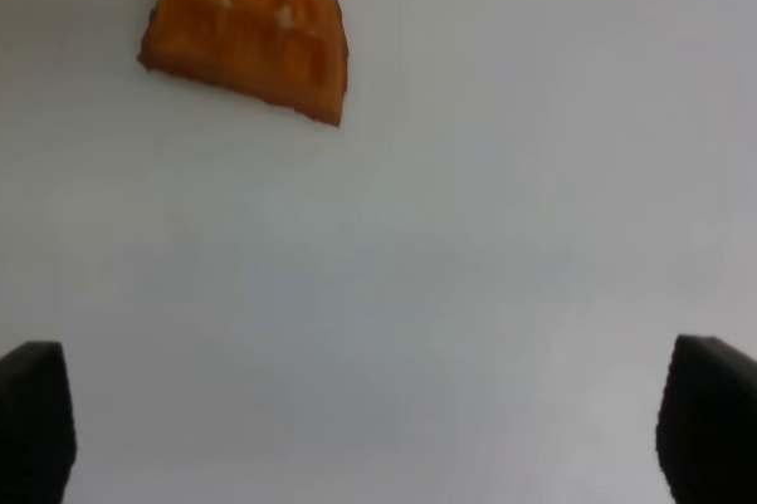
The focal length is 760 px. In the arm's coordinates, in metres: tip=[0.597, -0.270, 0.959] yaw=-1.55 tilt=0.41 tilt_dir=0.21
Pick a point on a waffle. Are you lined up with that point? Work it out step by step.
Waffle: pixel (247, 20)
Where the gripper would land: (386, 274)
Error right in the image ≈ -0.053 m
Error up in the image ≈ 0.101 m
Image right, in the arm's axes = (cos(yaw), sin(yaw)) = (cos(-1.55), sin(-1.55)) = (0.021, -1.000)
Image up, in the arm's axes = (-sin(yaw), cos(yaw)) = (1.000, 0.021)
Move = error right · image right + error up · image up = -0.053 · (0.021, -1.000) + 0.101 · (1.000, 0.021) = (0.100, 0.055) m
Target = tip + move = (0.597, -0.270) + (0.100, 0.055) = (0.697, -0.215) m
Length of the move = √(0.100² + 0.055²) = 0.114 m
Lined up (within 0.02 m)? 0.114 ≥ 0.02, so no
